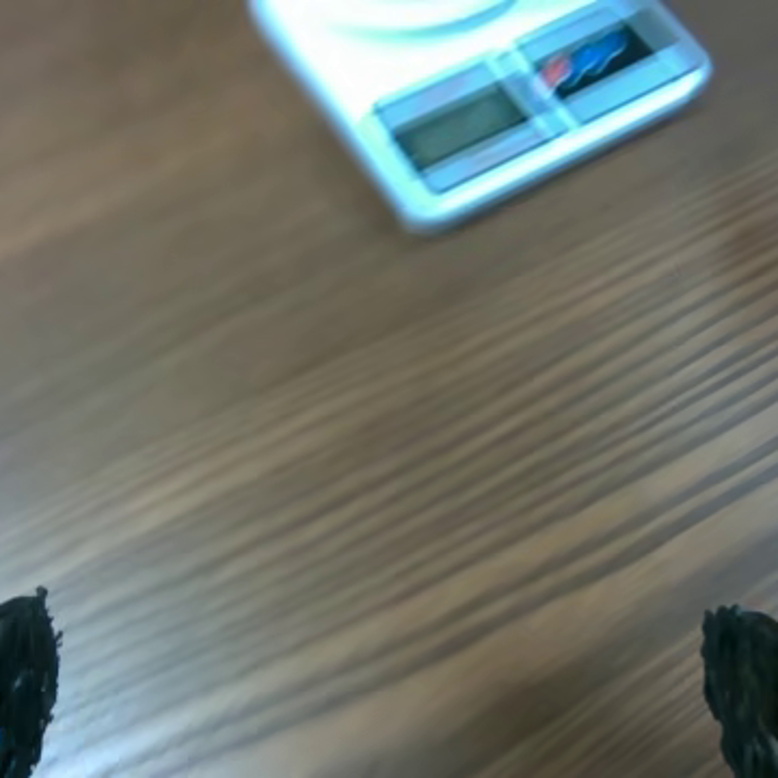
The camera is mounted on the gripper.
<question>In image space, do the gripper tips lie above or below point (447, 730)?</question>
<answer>above</answer>
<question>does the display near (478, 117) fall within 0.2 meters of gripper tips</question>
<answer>no</answer>
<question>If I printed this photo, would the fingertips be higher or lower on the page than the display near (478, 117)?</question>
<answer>lower</answer>
